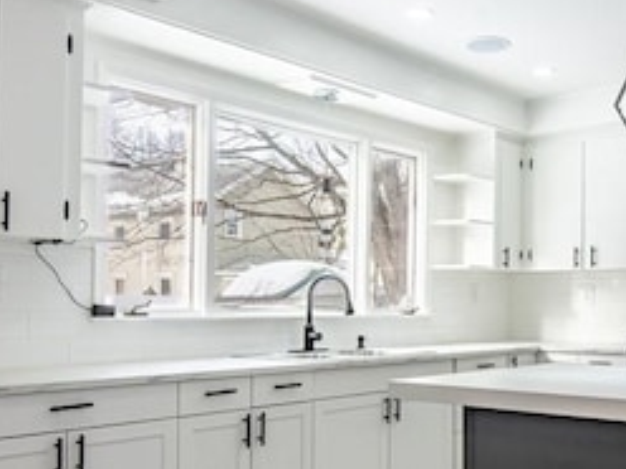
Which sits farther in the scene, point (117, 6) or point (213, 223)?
point (213, 223)

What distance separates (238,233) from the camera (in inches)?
169

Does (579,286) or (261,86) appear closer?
(261,86)

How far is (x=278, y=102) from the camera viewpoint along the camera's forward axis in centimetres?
444

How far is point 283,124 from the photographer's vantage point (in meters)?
4.49

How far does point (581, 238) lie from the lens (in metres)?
5.05

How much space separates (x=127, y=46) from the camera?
389cm

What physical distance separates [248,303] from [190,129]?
901mm

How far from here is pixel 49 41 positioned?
3301 millimetres

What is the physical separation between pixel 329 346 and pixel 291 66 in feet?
4.88

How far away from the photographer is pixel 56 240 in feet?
10.9

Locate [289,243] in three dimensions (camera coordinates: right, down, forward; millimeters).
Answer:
(-107, 56, 4523)

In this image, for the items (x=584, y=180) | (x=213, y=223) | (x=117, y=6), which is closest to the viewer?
(x=117, y=6)

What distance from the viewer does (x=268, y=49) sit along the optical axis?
153 inches

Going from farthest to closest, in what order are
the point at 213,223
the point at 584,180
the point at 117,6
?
the point at 584,180 > the point at 213,223 > the point at 117,6

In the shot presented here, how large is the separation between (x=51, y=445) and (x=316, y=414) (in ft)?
3.76

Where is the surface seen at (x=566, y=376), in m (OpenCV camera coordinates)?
(0.67, 0.38, 2.04)

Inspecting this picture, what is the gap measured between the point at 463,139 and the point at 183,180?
82.1 inches

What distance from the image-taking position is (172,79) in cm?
403

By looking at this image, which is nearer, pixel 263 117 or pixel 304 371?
pixel 304 371

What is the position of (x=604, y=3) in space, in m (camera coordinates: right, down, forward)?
(1.31, -1.04, 3.55)

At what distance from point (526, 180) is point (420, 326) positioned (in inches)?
51.3

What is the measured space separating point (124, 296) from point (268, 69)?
4.16ft
